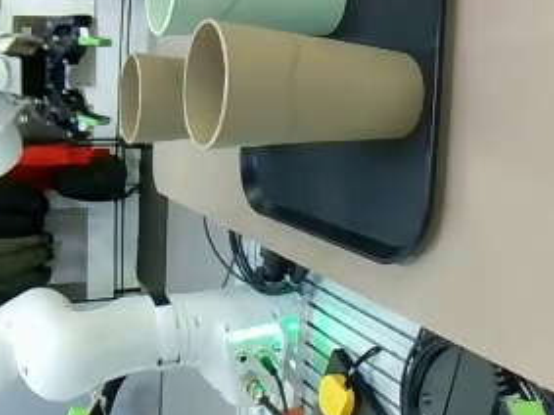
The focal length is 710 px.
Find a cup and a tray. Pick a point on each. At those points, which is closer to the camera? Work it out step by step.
Cup: at (257, 87), depth ≈ 43.3 cm
Tray: at (357, 194), depth ≈ 59.0 cm
Depths: 43.3 < 59.0
Closer: cup
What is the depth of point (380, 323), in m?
0.825
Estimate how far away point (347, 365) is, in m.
0.872
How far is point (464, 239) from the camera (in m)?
0.471
